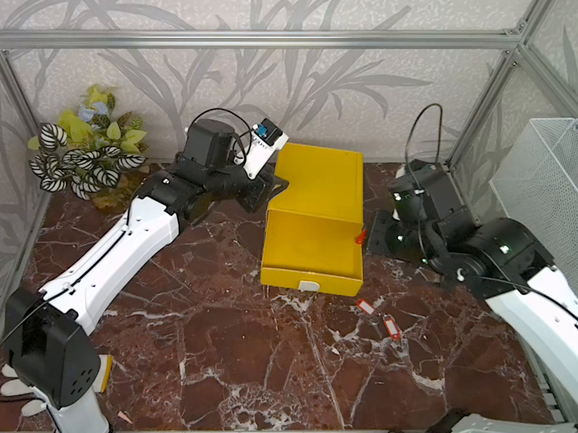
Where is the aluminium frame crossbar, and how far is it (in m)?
(5, 41), 0.952 m
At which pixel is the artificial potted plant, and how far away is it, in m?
(94, 153), 0.874 m
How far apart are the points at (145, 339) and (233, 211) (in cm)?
38.9
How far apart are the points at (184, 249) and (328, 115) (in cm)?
53.2
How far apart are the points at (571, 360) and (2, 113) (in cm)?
114.7
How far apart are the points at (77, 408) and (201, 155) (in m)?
0.37
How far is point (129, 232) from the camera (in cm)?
52.1
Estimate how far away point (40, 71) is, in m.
1.04
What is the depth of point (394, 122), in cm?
117.7
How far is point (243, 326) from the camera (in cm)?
92.1
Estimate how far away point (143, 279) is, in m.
0.99
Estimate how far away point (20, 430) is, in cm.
79.1
